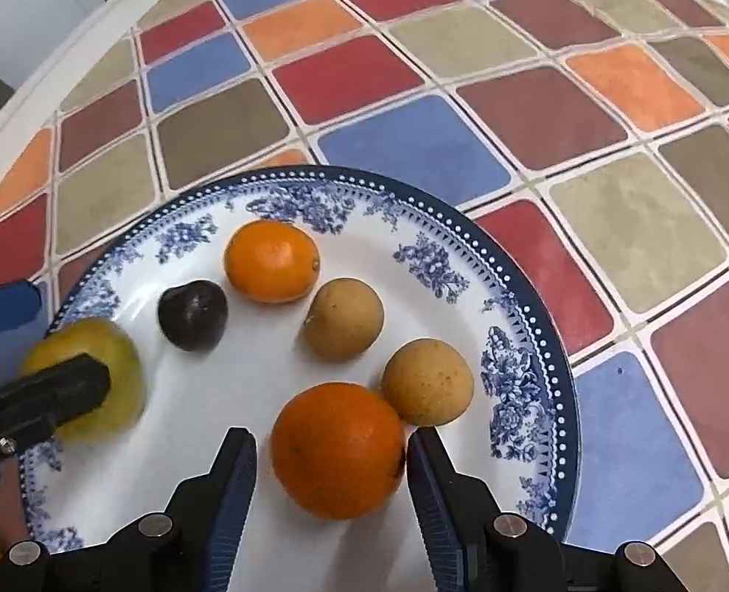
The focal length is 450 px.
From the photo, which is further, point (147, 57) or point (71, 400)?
point (147, 57)

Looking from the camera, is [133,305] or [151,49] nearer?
[133,305]

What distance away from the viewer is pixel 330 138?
8.30 inches

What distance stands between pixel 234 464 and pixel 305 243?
85mm

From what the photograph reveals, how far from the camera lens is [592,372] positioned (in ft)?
0.485

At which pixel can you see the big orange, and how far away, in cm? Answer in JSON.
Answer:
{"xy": [337, 450], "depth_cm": 10.2}

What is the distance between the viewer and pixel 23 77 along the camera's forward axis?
2.174 ft

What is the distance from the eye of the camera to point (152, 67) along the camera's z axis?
0.274 metres

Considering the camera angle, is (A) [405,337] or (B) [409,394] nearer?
(B) [409,394]

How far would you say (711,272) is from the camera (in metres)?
0.157

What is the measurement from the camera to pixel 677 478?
0.413ft

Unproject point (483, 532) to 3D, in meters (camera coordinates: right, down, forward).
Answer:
(0.023, 0.043, 0.074)

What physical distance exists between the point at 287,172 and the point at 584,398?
0.147 meters

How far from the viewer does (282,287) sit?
15.7 centimetres

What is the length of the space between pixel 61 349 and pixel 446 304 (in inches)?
5.27

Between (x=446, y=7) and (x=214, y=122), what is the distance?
169 mm

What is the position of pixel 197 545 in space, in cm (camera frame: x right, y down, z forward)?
(-3.0, 4.5, 7.0)

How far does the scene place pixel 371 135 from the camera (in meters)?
0.208
